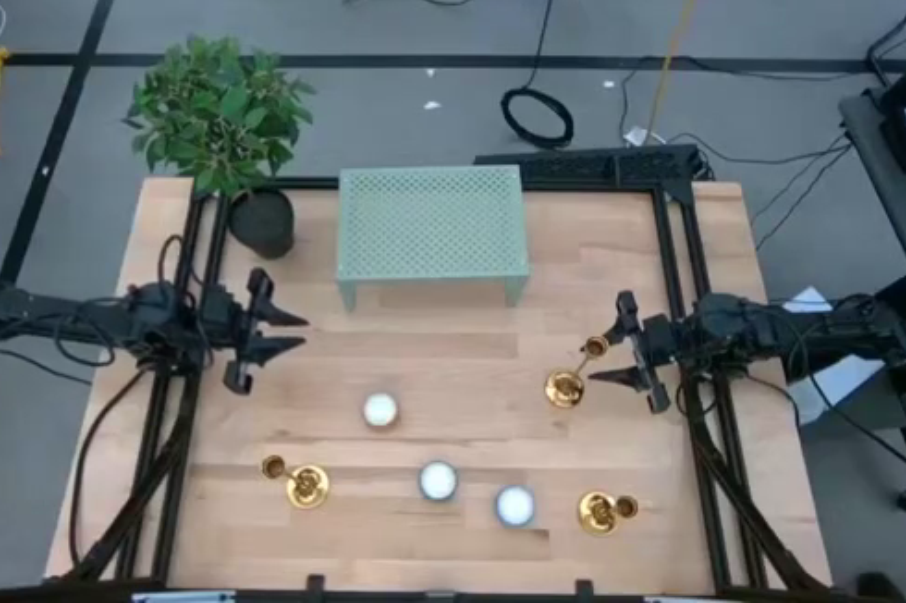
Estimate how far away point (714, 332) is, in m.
0.779
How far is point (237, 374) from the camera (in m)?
0.792
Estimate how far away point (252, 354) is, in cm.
81.4
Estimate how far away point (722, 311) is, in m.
0.776
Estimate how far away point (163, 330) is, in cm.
79.7
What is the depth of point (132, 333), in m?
0.844
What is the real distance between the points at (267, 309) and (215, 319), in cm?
8.3
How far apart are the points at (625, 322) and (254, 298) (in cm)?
55.2
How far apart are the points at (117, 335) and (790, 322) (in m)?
0.962
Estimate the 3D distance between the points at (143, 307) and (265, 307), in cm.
15.7
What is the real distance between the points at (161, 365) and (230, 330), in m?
0.176
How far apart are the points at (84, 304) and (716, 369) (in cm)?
94.9
